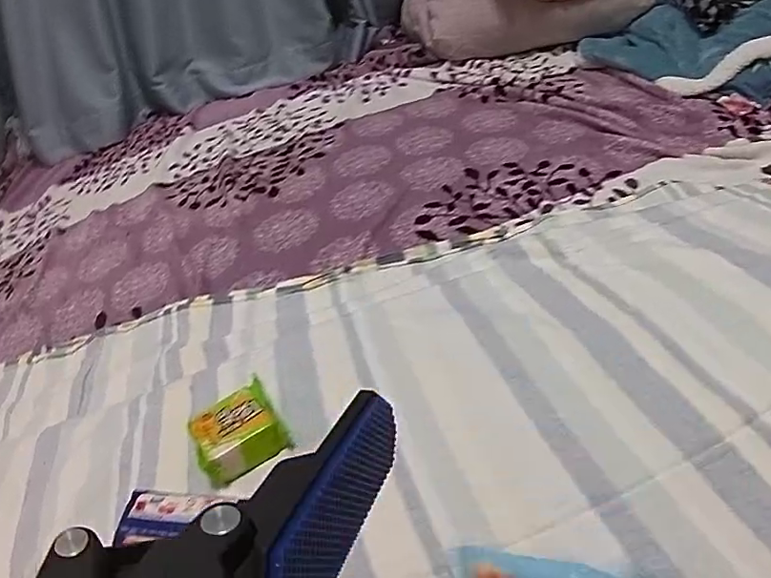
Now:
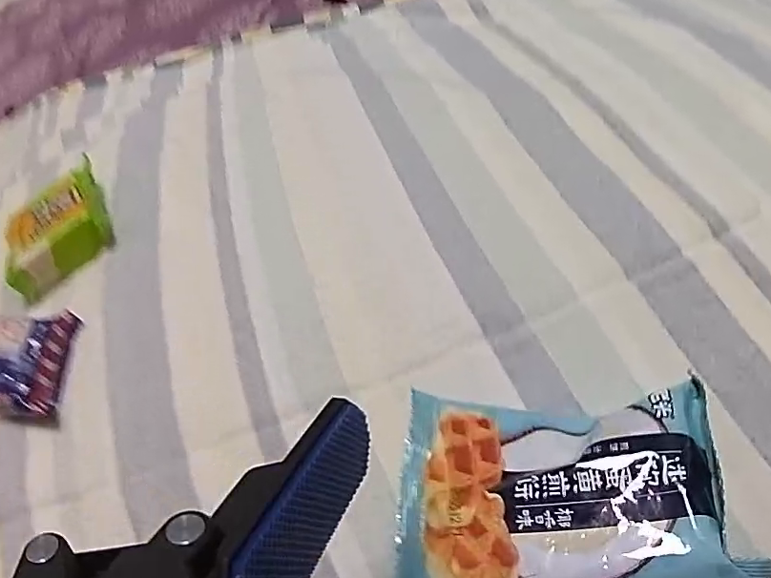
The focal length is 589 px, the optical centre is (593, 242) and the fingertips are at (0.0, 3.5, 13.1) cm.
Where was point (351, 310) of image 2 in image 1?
[495, 495]
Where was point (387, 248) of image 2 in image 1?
[516, 452]
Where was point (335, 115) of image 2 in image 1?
[458, 351]
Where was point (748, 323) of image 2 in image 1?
out of view
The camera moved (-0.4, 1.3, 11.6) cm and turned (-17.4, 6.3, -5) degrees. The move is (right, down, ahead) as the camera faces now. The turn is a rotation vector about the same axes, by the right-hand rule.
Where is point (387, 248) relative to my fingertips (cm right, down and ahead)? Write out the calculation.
Match in image 1: (516, 452)
Lens distortion: small
Corrected for the turn = (516, 452) rotated by (17.4, -6.3, 5) degrees = (445, 257)
Shift in x = 445 - 387 = 58 px
Pixels from centre = 445 - 593 = -148 px
Depth = (focal length · move right - pixels from centre · move ahead) / shift = (589 · (-0.4) - (-148) · 11.6) / 58 = (-235.6 - (-1716.8)) / 58 = 1481.2 / 58 = 25.5 cm
Right of the camera ≈ -9.3 cm
Down from the camera ≈ 0.3 cm
Offset = (right, down, depth) - fingertips = (-9.3, 0.3, 25.5) - (0.0, 3.5, 13.1) = (-9.3, -3.2, 12.4) cm
Would the fingertips close on that exact spot? no
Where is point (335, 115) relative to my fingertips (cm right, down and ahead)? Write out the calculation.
Match in image 1: (458, 351)
Lens distortion: too large to triangulate
Estimated depth ≈ 31.1 cm
Right of the camera ≈ -14.9 cm
Down from the camera ≈ -7.3 cm
Offset = (right, down, depth) - fingertips = (-14.9, -7.3, 31.1) - (0.0, 3.5, 13.1) = (-14.9, -10.8, 18.0) cm
Would the fingertips close on that exact spot? no
